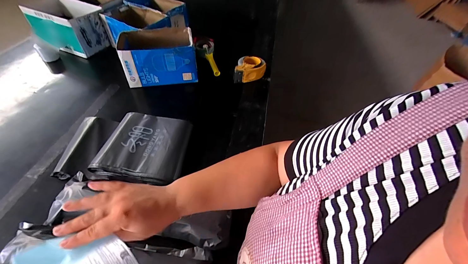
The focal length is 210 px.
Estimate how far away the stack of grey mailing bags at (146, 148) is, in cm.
63.4
